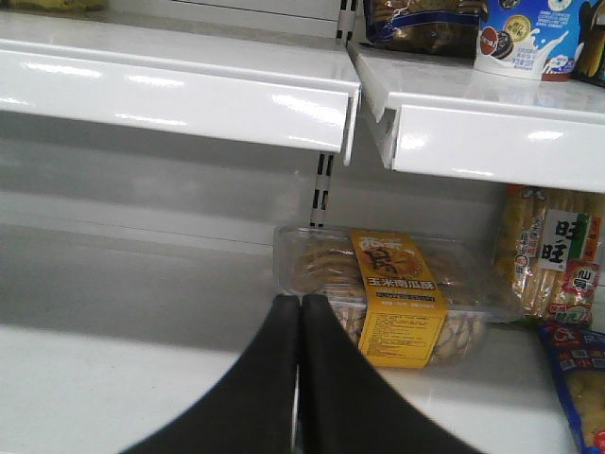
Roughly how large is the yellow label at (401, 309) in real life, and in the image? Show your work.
Real size ≈ 15.4 cm
Edge pixels: (395, 232), (406, 366)
Apparent size = √((406 − 395)² + (366 − 232)²) = 134 px
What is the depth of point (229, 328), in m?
0.51
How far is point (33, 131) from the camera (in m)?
0.61
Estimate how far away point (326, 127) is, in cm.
22.2
